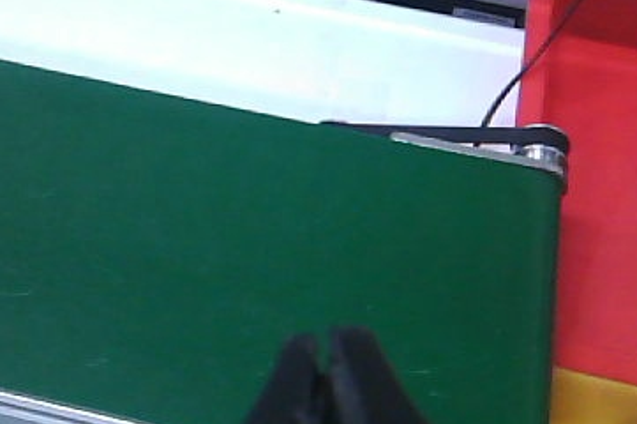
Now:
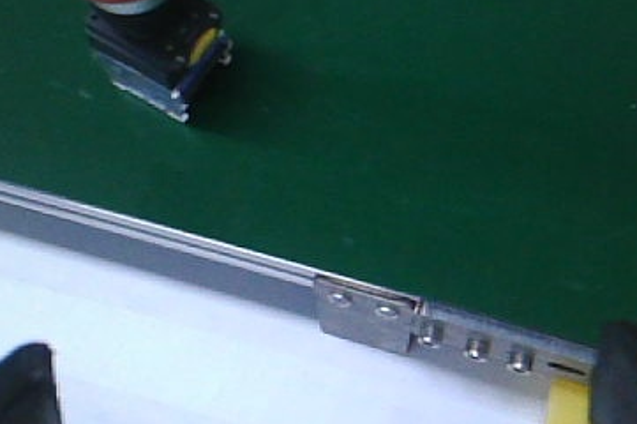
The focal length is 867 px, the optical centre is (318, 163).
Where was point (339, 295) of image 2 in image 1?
out of view
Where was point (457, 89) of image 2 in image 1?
[346, 277]
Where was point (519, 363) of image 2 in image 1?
out of view
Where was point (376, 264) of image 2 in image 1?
out of view
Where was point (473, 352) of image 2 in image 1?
out of view
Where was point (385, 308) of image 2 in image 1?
out of view
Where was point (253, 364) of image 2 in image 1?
out of view
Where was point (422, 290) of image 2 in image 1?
out of view
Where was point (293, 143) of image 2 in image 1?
[202, 329]
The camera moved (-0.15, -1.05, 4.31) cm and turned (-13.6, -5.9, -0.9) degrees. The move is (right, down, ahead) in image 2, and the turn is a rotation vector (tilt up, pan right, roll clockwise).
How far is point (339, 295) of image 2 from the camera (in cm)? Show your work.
In image 1: out of view, so can't triangulate
Estimated depth ≈ 27.9 cm
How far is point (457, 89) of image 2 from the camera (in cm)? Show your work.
In image 1: (346, 277)
Lens distortion: small
Without the rotation = (346, 277) rotated by (13.6, 5.9, 0.9) degrees = (436, 71)
Parallax in x = 436 - 457 = -21 px
Pixels from centre = 436 - 318 = 118 px
Depth = (focal length · move right - pixels from centre · move ahead) / parallax = (867 · (-0.15) - 118 · 4.31) / (-21) = (-130.05 - 508.58) / (-21) = -638.63 / (-21) = 30.4 cm
